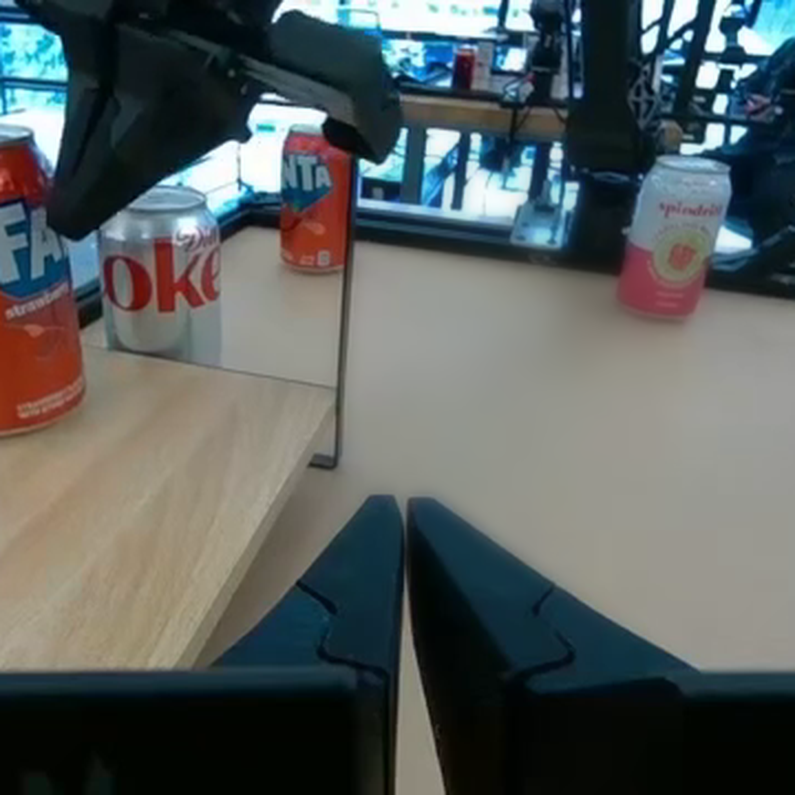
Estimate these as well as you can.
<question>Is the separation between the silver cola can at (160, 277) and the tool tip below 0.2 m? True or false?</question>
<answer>false</answer>
